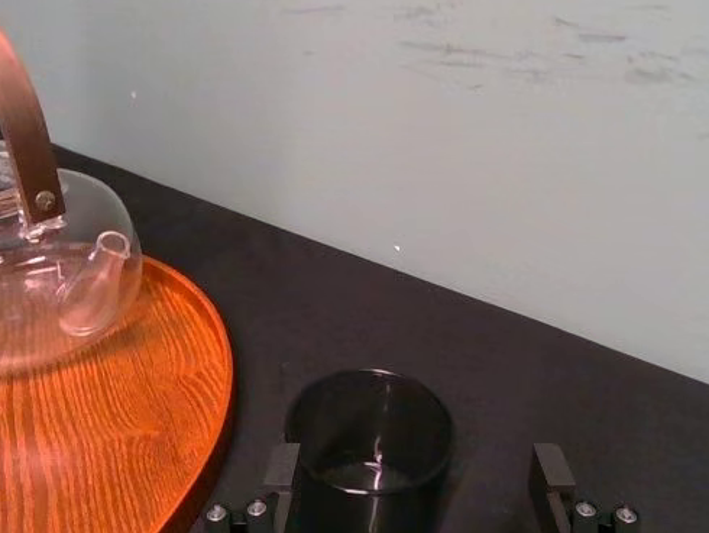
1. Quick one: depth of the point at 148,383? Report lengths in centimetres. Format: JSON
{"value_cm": 32.4}
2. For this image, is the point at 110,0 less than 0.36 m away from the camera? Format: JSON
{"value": false}
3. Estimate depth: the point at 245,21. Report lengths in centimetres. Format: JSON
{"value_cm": 46.2}
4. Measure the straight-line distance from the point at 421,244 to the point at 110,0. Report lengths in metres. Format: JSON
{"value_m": 0.363}
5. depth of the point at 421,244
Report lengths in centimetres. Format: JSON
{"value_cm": 44.6}
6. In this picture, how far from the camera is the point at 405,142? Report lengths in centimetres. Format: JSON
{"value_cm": 42.1}
